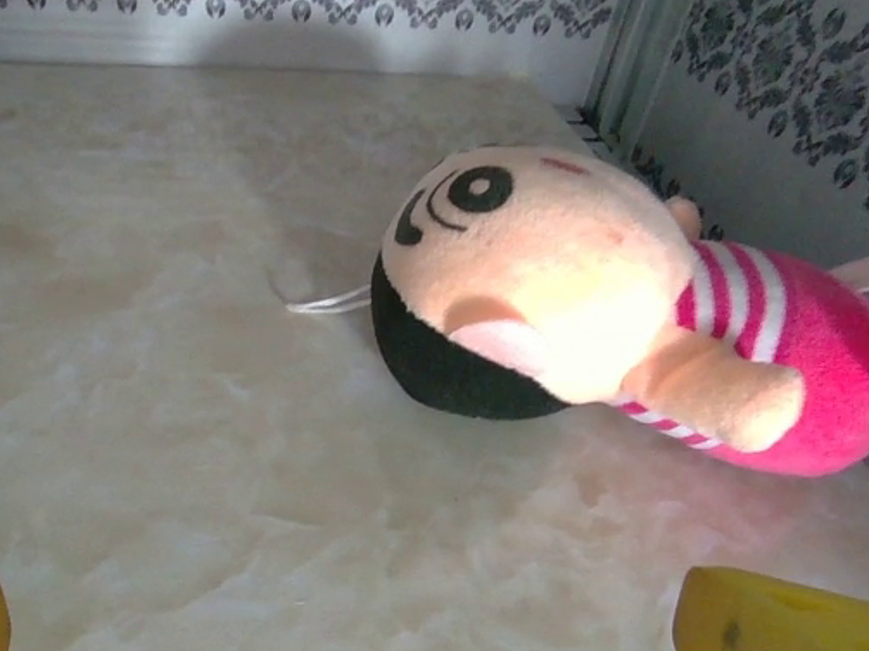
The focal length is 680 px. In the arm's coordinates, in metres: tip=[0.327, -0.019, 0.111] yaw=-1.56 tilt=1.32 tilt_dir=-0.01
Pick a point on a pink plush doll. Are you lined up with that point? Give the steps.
Pink plush doll: pixel (564, 297)
Going straight down, the gripper lands: below the image
Gap right in the image ≈ 0.067 m
Gap up in the image ≈ 0.111 m
Image right, in the arm's axes = (cos(yaw), sin(yaw)) = (cos(-1.56), sin(-1.56)) = (0.011, -1.000)
Image up, in the arm's axes = (-sin(yaw), cos(yaw)) = (1.000, 0.011)
Move = gap right × image right + gap up × image up = 0.067 × (0.011, -1.000) + 0.111 × (1.000, 0.011) = (0.112, -0.066) m
Target = tip + move = (0.327, -0.019) + (0.112, -0.066) = (0.439, -0.085) m
Distance to move = √(0.112² + (-0.066)²) = 0.130 m
Lined up (within 0.02 m)? 0.130 ≥ 0.02, so no
